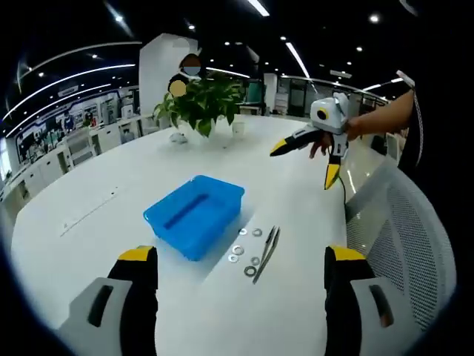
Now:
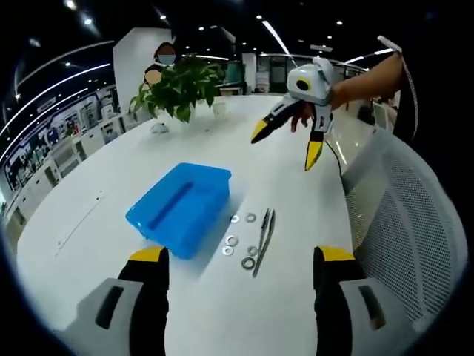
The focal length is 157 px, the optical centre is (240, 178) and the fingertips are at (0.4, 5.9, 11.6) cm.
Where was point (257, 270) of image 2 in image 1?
[257, 278]
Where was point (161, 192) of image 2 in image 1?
[179, 199]
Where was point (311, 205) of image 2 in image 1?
[316, 226]
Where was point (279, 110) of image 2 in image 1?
[300, 134]
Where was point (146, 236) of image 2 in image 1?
[158, 235]
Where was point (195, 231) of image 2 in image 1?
[206, 237]
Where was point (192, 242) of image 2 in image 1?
[202, 246]
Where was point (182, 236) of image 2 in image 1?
[193, 241]
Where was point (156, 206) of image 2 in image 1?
[172, 210]
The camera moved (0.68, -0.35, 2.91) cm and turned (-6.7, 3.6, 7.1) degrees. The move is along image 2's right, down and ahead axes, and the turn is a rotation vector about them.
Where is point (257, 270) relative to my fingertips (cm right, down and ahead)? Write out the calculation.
Match in image 1: (257, 278)
Lens distortion: too large to triangulate
Depth ≈ 18.1 cm
Right of the camera ≈ 2.3 cm
Down from the camera ≈ 12.2 cm
From the fingertips = (right, down, depth) - fingertips = (2.3, 12.2, 18.1) - (0.4, 5.9, 11.6) = (1.9, 6.3, 6.5) cm
Between the fingers? no
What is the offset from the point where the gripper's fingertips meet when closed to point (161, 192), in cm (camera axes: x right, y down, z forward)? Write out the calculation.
Match in image 1: (179, 199)
Lens distortion: small
Without the rotation = (179, 199) rotated by (6.7, -3.6, -7.1) degrees = (170, 189)
Shift in x = 170 - 161 = 9 px, too small to triangulate
Depth ≈ 26.7 cm
Right of the camera ≈ -14.7 cm
Down from the camera ≈ 2.6 cm
From the fingertips = (right, down, depth) - fingertips = (-14.7, 2.6, 26.7) - (0.4, 5.9, 11.6) = (-15.1, -3.3, 15.1) cm
Between the fingers? no
